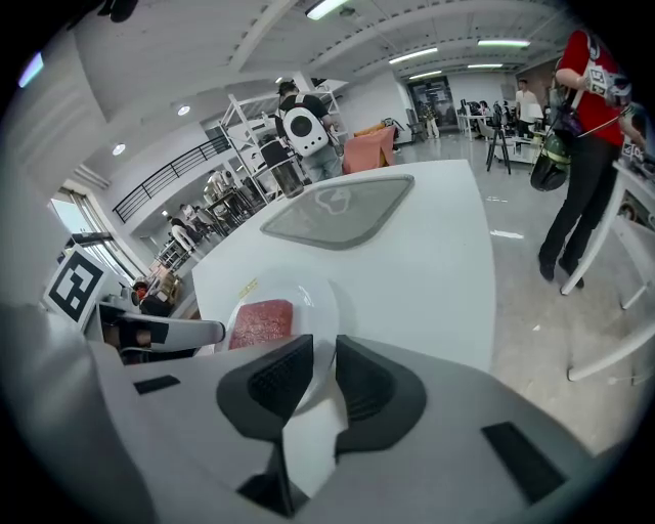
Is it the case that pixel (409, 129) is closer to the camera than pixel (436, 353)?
No.

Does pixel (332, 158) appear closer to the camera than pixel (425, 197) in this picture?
No.

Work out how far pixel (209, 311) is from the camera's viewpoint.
Around 239 mm.

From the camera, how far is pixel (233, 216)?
Around 3512 mm.

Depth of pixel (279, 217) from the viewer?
Around 431 mm.

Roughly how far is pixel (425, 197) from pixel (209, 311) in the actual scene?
Around 431 mm.

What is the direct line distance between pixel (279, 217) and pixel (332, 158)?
Around 1167 mm.

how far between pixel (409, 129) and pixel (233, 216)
Around 5846 mm.

